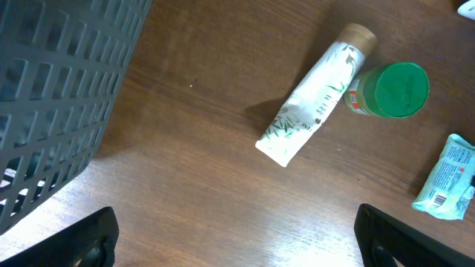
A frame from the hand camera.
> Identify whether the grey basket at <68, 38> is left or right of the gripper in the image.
Left.
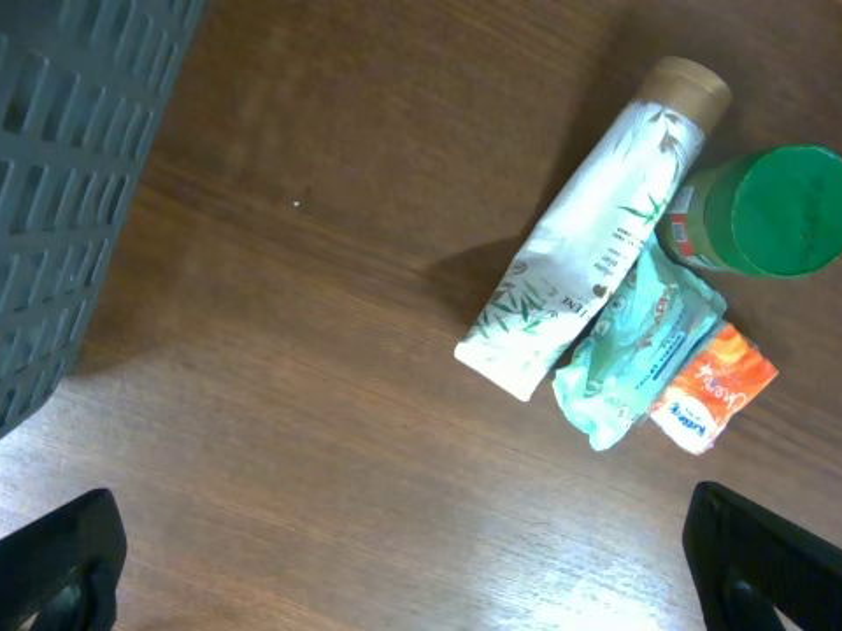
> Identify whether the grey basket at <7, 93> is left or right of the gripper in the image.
Left.
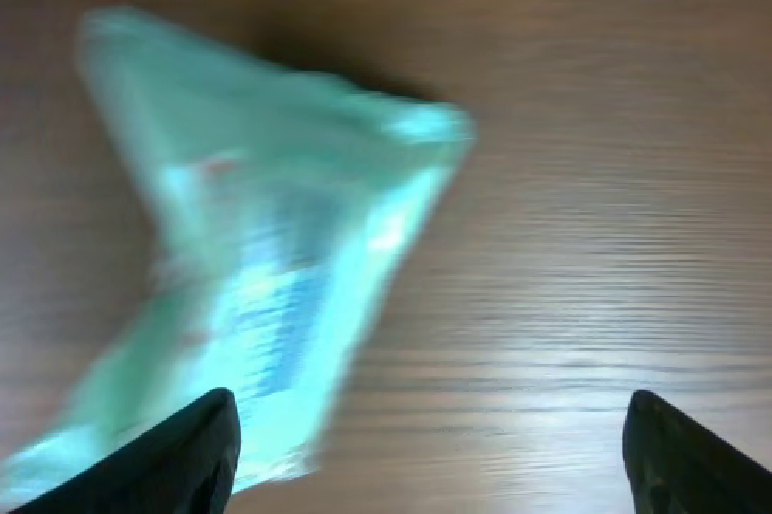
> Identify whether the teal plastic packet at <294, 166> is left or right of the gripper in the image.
Left.
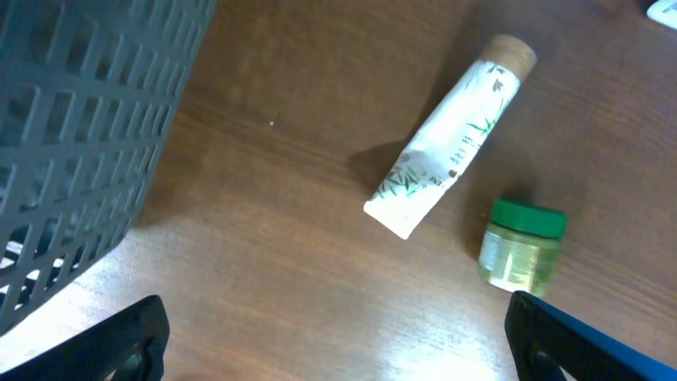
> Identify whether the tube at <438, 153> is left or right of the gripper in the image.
Right.
